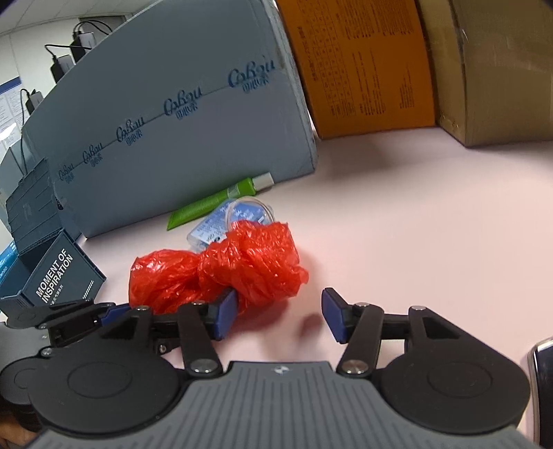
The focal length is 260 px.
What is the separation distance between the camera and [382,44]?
0.920ft

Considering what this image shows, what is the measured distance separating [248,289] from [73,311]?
0.150 m

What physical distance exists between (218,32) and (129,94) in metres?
0.136

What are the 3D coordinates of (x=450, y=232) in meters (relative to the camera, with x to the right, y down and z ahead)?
(0.147, 0.003, 0.187)

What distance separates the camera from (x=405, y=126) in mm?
356

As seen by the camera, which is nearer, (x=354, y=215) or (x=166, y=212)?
(x=354, y=215)

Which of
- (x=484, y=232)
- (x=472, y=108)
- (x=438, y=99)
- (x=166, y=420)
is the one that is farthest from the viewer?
(x=438, y=99)

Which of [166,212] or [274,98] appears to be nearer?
[274,98]

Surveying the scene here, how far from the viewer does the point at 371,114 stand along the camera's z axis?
0.359 m

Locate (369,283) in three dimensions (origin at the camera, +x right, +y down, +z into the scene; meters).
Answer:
(0.066, 0.041, 0.180)

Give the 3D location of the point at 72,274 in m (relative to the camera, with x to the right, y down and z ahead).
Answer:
(-0.259, 0.056, 0.240)

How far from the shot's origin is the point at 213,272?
0.137m

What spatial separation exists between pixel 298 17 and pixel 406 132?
243 millimetres

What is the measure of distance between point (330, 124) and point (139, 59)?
30.0cm

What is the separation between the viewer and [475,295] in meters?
0.138

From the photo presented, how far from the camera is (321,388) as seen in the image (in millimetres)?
47

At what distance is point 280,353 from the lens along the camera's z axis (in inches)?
6.23

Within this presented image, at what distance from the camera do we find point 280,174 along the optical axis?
32.7cm

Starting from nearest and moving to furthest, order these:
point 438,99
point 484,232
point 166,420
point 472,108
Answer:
point 166,420 < point 484,232 < point 472,108 < point 438,99

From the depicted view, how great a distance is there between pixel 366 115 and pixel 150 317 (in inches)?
15.57

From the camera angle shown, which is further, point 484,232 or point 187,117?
point 187,117

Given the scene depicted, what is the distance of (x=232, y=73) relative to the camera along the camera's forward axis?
0.800 feet

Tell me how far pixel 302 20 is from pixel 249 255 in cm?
35.2
